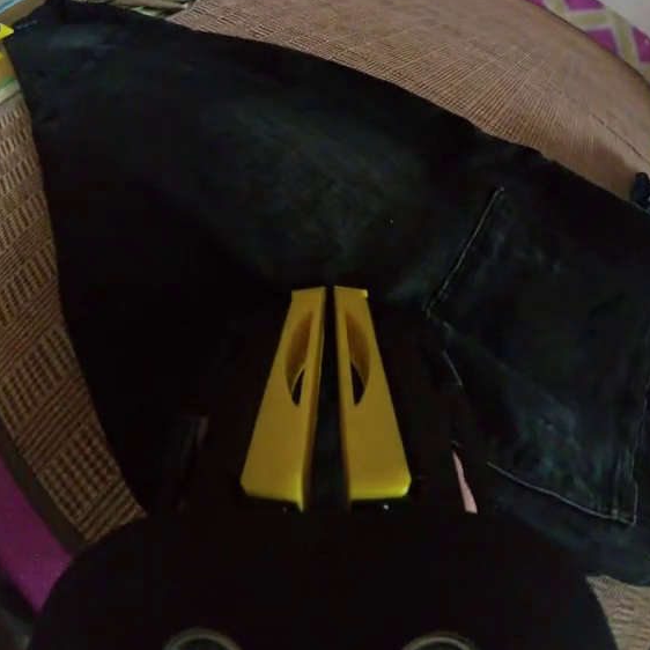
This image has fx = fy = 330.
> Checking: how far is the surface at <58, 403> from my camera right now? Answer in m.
Its depth is about 0.156 m.
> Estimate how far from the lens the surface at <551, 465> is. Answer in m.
Approximately 0.152 m.
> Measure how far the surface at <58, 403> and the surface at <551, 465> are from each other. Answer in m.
Straight line: 0.286 m.
